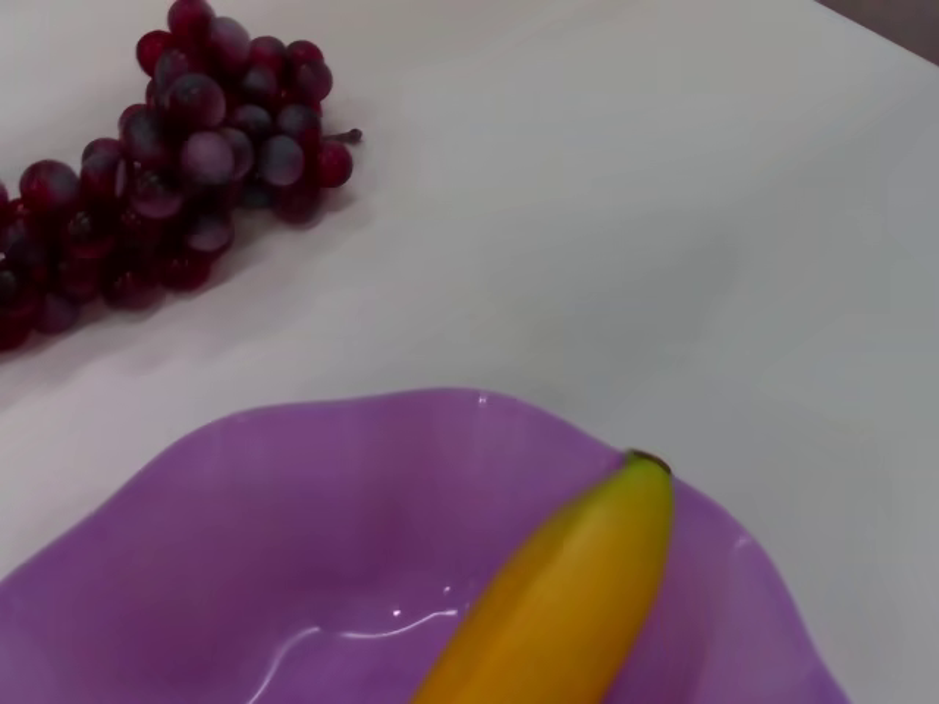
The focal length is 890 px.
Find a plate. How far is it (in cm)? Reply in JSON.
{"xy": [222, 528], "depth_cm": 23.9}
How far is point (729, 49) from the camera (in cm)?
42.9
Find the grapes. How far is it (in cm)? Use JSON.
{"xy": [176, 145], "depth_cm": 30.0}
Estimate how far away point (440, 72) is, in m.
0.41
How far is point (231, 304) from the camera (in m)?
0.33
